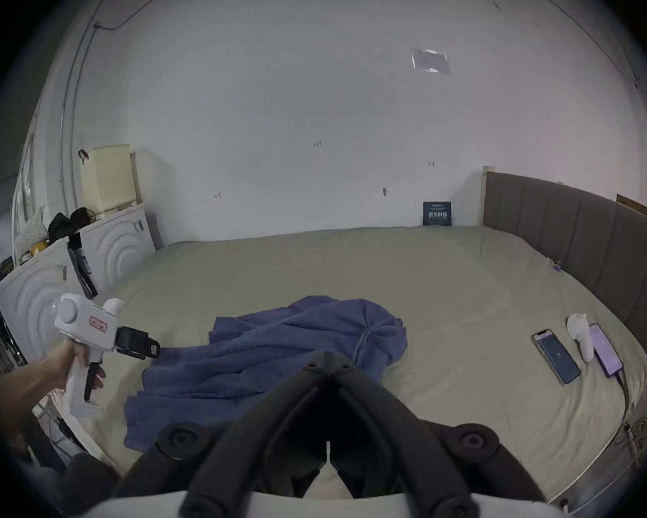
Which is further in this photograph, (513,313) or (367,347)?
(513,313)

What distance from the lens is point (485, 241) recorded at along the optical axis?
709 mm

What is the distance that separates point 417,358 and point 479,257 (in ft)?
1.634

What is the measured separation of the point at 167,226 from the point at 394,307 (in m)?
1.580

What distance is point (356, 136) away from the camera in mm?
961

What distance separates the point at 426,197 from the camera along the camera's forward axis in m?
1.042

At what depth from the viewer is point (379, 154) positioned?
3.230ft

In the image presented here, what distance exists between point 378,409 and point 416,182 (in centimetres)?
116.9

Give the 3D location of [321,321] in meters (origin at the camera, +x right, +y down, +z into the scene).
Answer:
(-0.005, 0.107, 0.351)

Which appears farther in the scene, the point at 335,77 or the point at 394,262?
the point at 335,77

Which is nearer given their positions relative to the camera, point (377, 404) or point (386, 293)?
point (377, 404)

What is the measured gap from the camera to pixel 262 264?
76.3 cm

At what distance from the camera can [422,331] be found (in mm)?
373

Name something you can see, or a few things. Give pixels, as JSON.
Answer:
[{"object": "white controller", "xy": [579, 334]}]

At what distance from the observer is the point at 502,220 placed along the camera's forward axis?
757 millimetres

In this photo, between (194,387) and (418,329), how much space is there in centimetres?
42.4

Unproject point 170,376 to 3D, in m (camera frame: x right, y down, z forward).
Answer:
(-0.265, 0.198, 0.261)

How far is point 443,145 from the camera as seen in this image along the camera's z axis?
914 millimetres
